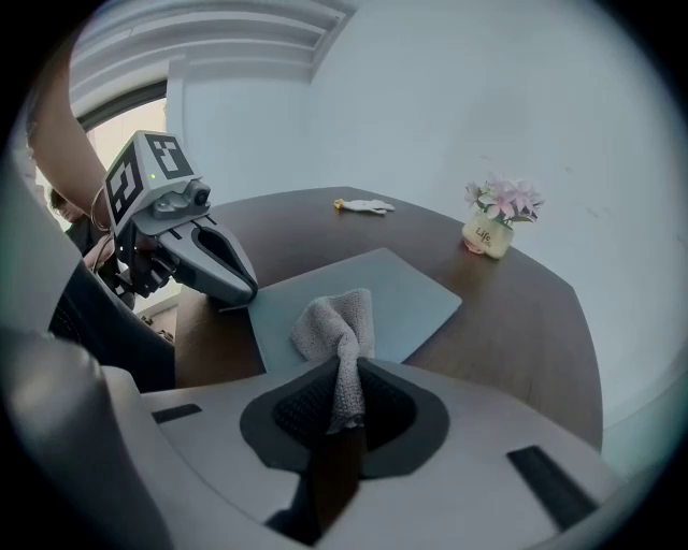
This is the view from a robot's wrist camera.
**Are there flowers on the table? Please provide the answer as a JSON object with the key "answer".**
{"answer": "yes"}

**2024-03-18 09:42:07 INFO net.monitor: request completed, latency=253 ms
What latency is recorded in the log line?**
253 ms

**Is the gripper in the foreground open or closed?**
The gripper is closed on a piece of grey fabric.

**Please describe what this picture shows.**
The picture shows a wide-angle view of a dark table against a pale wall, with a grey cloth held over a flat grey-green panel, a second gripper device at the left, a white item towards the back, and a pot of pink flowers at the right.

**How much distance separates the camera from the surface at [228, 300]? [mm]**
140

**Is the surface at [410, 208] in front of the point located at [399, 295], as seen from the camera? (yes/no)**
no

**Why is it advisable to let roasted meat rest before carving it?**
Resting allows the juices to redistribute, so that the meat remains moist when it is carved.

